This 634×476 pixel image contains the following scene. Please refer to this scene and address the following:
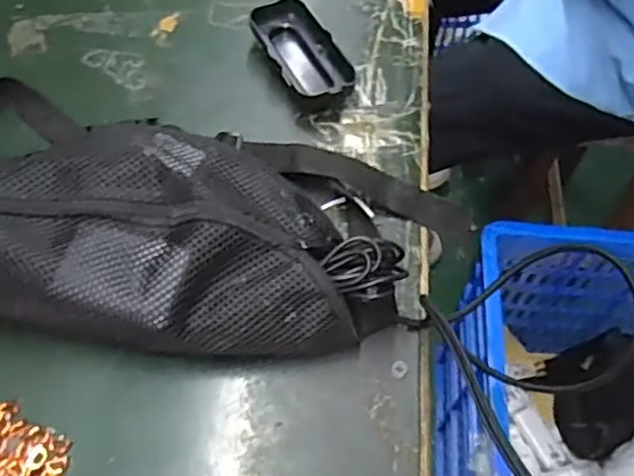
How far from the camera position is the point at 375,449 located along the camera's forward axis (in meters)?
0.402

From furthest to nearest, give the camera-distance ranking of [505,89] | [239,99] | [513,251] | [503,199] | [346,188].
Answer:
[503,199] → [513,251] → [505,89] → [239,99] → [346,188]

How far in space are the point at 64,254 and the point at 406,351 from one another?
21.9 cm

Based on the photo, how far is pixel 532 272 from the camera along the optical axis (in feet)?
3.044

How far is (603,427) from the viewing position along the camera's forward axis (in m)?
0.980

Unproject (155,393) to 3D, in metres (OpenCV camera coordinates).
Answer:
(-0.098, 0.094, 0.412)

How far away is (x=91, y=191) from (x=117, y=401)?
127 mm

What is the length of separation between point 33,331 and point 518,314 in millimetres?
809

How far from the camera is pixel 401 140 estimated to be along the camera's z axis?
0.519 m

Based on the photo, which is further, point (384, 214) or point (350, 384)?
point (384, 214)

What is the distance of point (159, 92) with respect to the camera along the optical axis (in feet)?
1.720

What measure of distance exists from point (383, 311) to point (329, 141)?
0.152 metres

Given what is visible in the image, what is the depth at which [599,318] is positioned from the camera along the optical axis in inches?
40.00

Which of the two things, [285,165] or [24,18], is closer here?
[285,165]

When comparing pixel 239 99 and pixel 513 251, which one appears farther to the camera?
pixel 513 251

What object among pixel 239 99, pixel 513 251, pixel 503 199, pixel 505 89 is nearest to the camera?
pixel 239 99

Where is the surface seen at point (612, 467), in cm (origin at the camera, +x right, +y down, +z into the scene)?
(45.1, 34.8, 104.2)

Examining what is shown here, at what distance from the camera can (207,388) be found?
0.415 meters

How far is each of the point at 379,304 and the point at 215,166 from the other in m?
0.139

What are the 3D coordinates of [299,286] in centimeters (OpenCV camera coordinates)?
(-1.0, 2.8, 39.9)

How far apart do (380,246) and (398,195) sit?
0.086 metres

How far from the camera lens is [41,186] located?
40.7 cm

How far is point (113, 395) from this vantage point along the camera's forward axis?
0.408 metres
